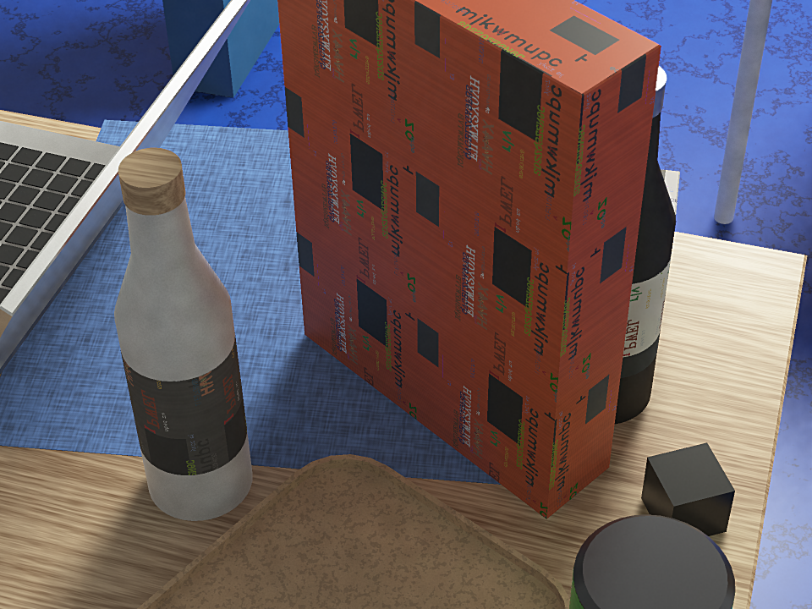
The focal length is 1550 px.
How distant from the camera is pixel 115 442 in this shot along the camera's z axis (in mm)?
915

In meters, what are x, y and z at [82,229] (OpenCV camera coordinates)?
(-0.174, -0.040, 0.836)

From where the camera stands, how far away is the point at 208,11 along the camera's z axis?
7.656 ft

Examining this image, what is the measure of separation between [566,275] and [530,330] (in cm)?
5.5

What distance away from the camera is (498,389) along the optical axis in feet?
2.75

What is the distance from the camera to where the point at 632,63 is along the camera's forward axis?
0.68m

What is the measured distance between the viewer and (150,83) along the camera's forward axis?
2.47m

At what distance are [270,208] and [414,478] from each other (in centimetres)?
25.9

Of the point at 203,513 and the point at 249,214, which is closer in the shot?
the point at 203,513

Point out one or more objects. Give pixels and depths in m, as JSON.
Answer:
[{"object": "bottle", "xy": [178, 350], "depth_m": 0.778}]

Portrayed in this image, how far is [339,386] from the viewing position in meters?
0.94

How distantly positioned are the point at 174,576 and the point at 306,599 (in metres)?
0.07

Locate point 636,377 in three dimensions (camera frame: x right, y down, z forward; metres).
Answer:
(0.134, 0.042, 0.898)

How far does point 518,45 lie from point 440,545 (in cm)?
29.8

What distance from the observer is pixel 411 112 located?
2.513 feet

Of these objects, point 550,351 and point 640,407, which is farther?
point 640,407

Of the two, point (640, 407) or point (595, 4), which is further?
point (595, 4)

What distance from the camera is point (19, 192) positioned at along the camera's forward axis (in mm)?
1061
